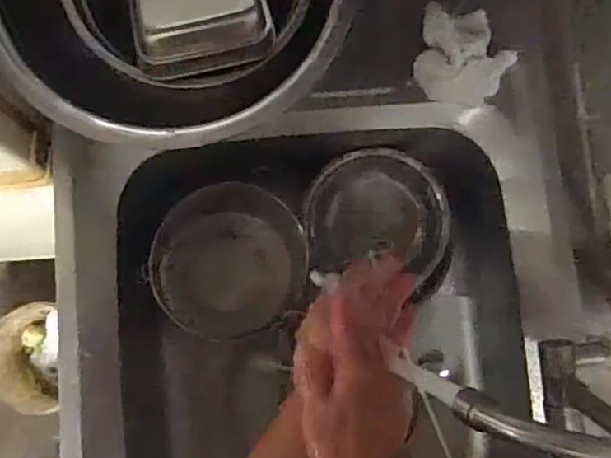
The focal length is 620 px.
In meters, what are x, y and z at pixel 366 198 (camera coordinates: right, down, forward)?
(0.073, -0.036, 0.747)

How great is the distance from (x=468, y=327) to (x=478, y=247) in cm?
9.8

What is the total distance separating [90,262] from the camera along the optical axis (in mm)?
621

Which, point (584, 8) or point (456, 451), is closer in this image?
point (584, 8)

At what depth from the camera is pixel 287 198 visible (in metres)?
0.766

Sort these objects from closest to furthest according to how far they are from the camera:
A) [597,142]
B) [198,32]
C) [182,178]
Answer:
[198,32], [597,142], [182,178]

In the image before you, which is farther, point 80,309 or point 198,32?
point 80,309

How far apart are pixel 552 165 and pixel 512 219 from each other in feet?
0.214

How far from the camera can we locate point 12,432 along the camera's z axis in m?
1.342

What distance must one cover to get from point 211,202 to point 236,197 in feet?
0.105

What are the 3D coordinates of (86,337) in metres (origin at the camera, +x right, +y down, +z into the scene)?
(-0.213, 0.105, 0.605)

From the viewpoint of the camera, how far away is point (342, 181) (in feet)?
2.425

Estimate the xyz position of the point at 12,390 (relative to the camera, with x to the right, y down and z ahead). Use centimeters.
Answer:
(-60.8, 33.6, 129.3)

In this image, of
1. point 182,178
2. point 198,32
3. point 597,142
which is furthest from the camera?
point 182,178

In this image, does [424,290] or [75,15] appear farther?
[424,290]

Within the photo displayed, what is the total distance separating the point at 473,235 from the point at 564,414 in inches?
10.94

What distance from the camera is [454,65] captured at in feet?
1.950

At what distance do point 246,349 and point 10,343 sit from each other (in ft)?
2.384

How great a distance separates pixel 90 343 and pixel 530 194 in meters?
0.462

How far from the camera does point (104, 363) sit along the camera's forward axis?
1.998 ft

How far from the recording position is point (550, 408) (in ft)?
1.708

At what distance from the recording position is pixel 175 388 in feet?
2.429

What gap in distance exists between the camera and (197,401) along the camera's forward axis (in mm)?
749
